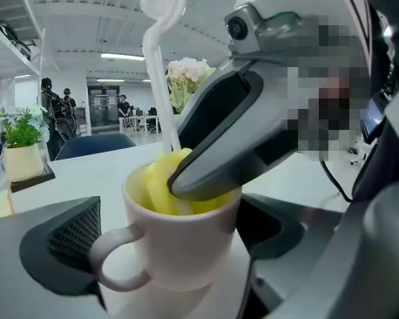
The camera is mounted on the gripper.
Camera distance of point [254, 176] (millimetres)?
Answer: 85 millimetres
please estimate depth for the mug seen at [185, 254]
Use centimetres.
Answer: 5.6 centimetres
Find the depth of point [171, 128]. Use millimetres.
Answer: 93 millimetres
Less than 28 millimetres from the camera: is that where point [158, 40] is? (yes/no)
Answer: No
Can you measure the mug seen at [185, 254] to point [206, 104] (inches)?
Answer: 4.5 inches
